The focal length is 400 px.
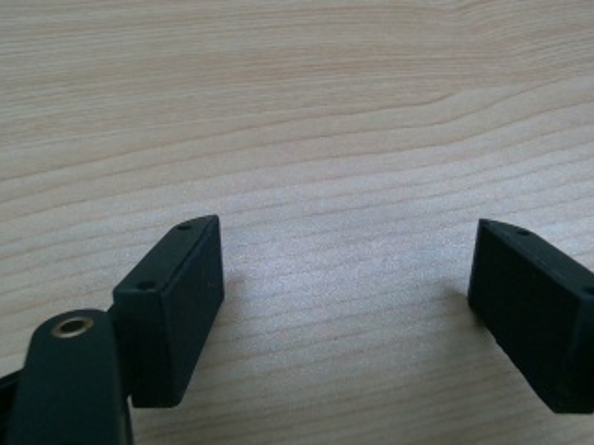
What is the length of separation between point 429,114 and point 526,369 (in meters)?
0.099

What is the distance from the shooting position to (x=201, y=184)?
13.2 cm

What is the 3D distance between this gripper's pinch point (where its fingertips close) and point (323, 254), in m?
0.009

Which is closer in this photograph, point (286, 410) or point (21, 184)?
point (286, 410)

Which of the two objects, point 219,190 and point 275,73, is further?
point 275,73

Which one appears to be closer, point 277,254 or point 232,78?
point 277,254

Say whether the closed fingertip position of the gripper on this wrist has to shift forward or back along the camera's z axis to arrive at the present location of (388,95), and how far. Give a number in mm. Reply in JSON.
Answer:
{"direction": "forward", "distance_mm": 36}

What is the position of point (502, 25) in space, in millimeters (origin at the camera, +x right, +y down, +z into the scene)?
(87, -84, 167)

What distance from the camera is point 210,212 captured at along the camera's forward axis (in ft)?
0.419

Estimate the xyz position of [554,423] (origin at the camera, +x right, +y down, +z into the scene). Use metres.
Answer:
(0.062, 0.049, 0.095)

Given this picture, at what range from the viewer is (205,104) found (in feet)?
0.488

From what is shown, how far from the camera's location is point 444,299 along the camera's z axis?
0.113 metres

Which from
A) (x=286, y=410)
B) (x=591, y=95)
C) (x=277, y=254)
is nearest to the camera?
(x=286, y=410)

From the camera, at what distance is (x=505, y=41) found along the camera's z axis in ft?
0.531

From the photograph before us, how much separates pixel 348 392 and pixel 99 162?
4.25 inches

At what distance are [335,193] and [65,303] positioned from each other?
0.085 meters

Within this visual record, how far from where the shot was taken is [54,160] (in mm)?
138

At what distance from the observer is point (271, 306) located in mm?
113

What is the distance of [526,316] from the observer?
0.235 ft

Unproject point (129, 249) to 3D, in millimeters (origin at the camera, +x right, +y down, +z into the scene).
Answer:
(-50, 8, 122)

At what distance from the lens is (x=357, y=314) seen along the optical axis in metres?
0.111

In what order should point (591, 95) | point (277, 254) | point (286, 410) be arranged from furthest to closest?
point (591, 95) → point (277, 254) → point (286, 410)

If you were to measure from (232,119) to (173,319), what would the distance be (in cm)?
9.3

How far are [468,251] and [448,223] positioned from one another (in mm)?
11

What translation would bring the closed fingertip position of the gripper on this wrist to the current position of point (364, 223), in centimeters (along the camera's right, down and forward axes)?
(0.8, -0.7, 1.1)

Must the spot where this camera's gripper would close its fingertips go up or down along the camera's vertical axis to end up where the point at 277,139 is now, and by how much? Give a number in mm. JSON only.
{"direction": "up", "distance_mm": 36}

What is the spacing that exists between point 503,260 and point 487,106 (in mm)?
89
